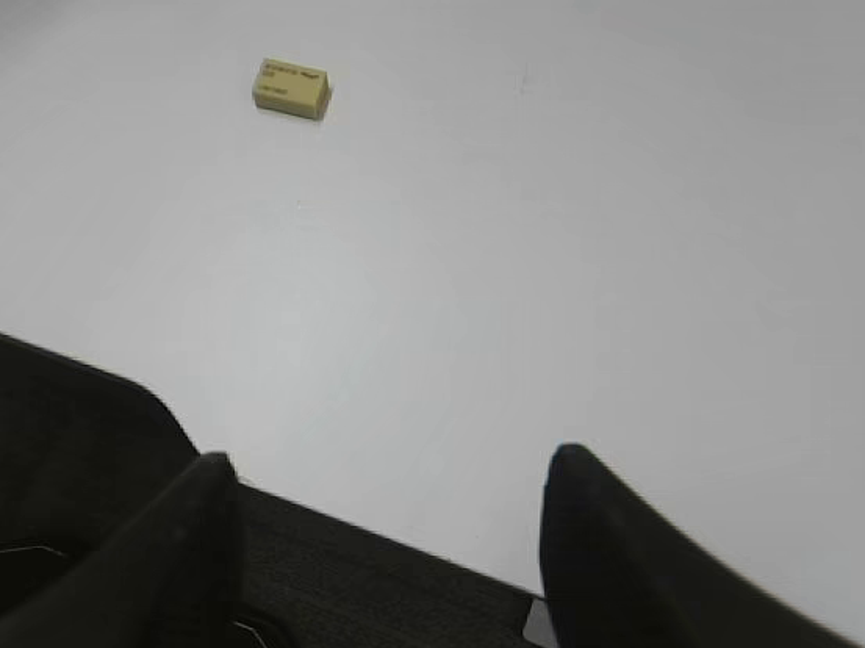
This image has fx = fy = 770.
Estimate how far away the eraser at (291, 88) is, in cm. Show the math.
Real span ≈ 3.5 cm
Edges: (255, 80), (328, 97)
Apparent span = sqrt((328 - 255)^2 + (97 - 80)^2) = 75 px
Distance from the camera = focal length * real span / apparent span = 770 * 3.5 / 75 = 35.9 cm
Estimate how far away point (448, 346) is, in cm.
33.0
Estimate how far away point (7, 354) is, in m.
1.014
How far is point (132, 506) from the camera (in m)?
0.950
